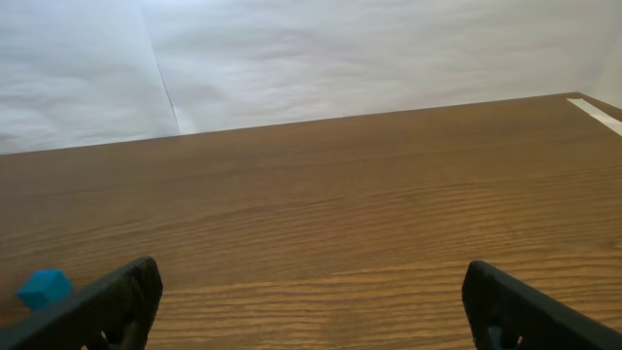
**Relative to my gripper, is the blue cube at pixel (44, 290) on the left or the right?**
left

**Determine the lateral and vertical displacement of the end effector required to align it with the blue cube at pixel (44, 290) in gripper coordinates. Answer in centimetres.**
left: 25.3 cm and down: 16.0 cm

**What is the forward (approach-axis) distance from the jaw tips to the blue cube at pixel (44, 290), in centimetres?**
approx. 13.4 cm

